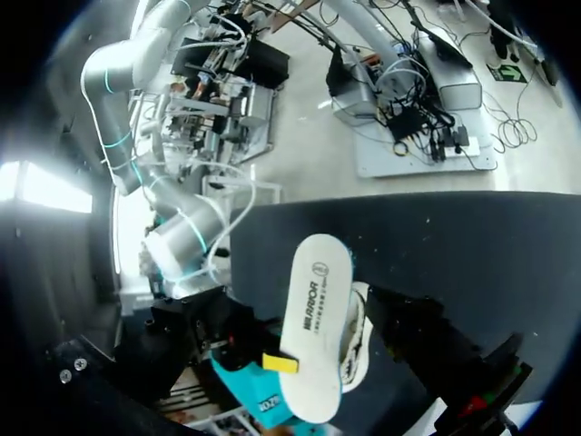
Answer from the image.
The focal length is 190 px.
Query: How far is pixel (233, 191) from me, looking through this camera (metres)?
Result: 2.05 meters
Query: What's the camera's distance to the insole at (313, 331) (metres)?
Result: 0.16 meters
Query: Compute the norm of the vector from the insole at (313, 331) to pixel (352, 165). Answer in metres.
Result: 1.14 meters
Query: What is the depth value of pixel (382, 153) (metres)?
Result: 0.91 meters
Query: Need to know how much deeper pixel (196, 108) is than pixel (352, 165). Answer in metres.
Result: 0.44 meters
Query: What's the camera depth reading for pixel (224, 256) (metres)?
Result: 1.35 meters
